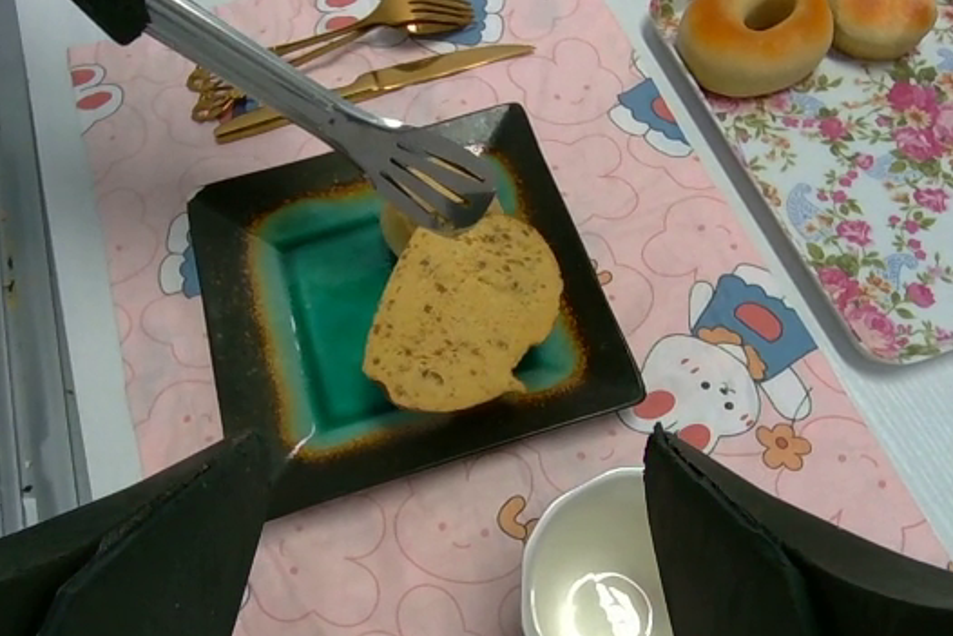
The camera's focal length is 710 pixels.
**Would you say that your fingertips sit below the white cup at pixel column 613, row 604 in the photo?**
nope

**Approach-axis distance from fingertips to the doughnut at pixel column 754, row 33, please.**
34.3 centimeters

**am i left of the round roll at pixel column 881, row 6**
yep

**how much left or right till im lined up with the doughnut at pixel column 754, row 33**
16.5 centimeters to the right

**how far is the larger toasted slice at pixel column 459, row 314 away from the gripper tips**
20.2 centimeters

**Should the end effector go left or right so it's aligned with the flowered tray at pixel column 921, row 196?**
right

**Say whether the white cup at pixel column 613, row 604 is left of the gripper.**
nope

